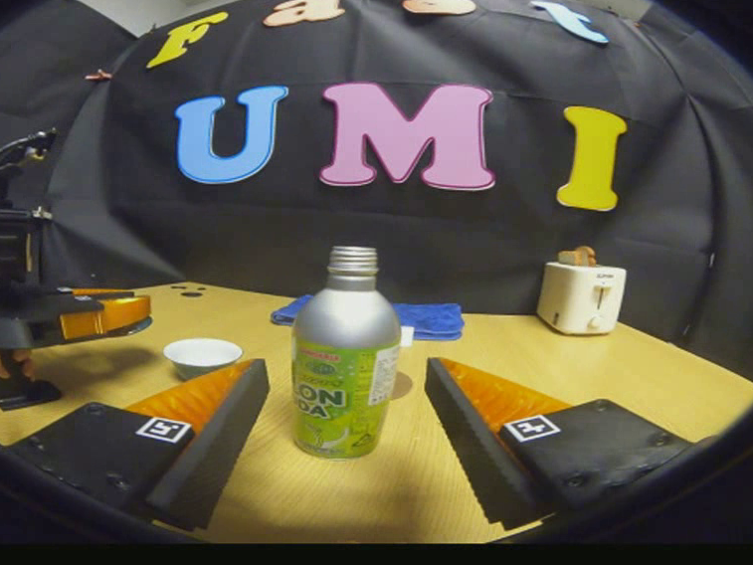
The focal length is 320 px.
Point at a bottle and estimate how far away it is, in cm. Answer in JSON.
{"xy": [347, 332], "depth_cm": 16.1}
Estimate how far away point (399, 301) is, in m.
0.66
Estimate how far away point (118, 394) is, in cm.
22.3
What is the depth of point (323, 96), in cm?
61.2
